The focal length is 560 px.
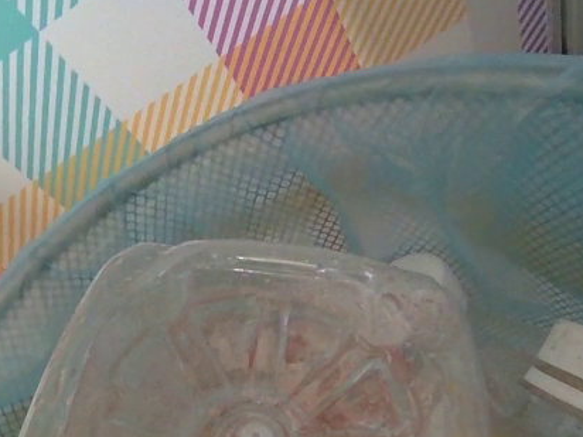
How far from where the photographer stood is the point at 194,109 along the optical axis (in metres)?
0.427

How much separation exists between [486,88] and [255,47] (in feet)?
0.941

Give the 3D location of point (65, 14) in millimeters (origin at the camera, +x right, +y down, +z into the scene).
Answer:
(-143, -129, 346)

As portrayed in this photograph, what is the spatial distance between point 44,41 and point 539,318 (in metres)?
0.325

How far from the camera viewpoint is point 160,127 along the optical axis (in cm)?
42.8

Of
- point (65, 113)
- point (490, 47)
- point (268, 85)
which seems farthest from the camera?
point (490, 47)

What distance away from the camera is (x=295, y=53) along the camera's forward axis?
42.3cm

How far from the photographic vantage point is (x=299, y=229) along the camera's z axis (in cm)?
20.3

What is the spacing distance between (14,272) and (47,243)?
1.4 cm

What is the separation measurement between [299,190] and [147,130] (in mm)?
268

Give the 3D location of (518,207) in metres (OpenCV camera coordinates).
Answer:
(0.067, -0.003, 0.174)

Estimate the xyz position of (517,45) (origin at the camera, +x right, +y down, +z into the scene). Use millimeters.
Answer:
(184, -141, 492)

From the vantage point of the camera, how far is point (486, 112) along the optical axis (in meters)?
0.152

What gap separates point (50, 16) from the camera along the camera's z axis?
0.343m

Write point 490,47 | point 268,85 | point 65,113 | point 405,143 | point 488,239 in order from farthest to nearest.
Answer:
point 490,47
point 268,85
point 65,113
point 488,239
point 405,143

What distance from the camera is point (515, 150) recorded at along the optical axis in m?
0.158

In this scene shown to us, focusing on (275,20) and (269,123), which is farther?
(275,20)

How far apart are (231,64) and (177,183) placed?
25.1 cm

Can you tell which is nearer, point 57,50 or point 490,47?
point 57,50

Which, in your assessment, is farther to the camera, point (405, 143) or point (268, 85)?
point (268, 85)

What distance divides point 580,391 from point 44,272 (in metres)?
0.156

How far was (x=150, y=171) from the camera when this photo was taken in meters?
0.178

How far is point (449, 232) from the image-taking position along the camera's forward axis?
0.194m
